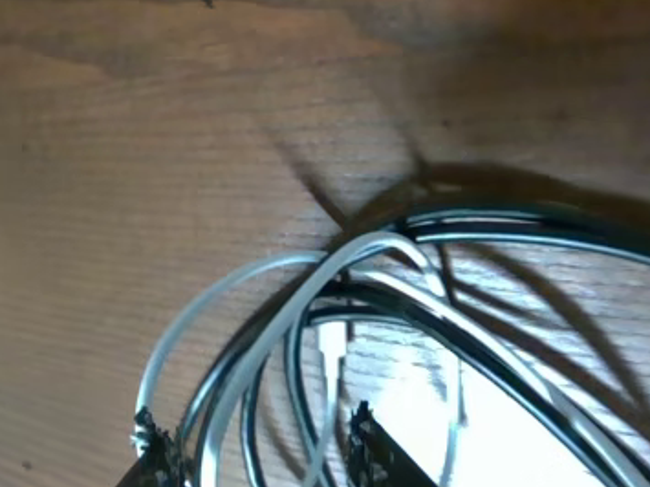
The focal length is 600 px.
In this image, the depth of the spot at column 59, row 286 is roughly 21.0 cm.
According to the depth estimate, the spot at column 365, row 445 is 8.6 cm from the camera.
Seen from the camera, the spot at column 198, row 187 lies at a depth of 17.8 cm.
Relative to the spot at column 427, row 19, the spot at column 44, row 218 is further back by 5.9 cm.
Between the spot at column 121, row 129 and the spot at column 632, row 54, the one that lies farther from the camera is the spot at column 121, row 129.
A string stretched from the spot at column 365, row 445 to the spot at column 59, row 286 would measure 16.3 cm.
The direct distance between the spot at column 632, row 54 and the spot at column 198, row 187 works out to 11.4 cm.
